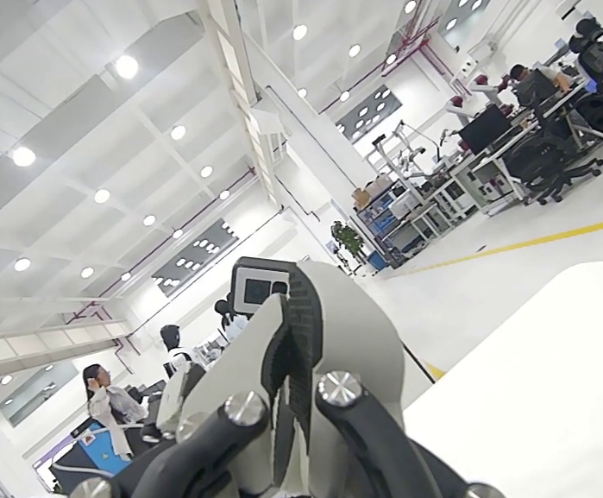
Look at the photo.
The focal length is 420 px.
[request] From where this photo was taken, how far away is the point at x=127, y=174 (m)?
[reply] 5.3
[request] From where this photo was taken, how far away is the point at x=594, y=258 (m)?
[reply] 2.5
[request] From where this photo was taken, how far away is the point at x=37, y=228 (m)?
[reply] 4.8
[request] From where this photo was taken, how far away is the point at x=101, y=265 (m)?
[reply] 6.3
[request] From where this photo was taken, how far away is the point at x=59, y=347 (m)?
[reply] 6.0
